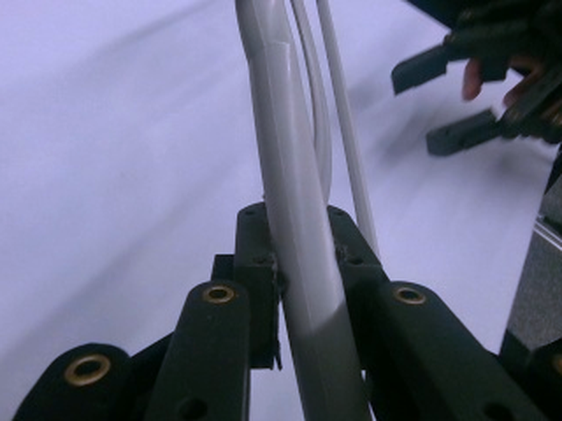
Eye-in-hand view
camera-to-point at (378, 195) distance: 29.2 centimeters
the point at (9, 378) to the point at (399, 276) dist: 22.8 centimeters
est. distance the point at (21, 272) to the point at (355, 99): 28.2 centimeters
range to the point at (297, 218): 8.4 centimeters
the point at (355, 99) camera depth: 34.0 centimeters
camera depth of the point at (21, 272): 19.0 centimeters
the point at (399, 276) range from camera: 26.2 centimeters
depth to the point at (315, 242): 8.3 centimeters
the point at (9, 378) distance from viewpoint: 16.7 centimeters
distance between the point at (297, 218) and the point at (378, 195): 22.0 centimeters
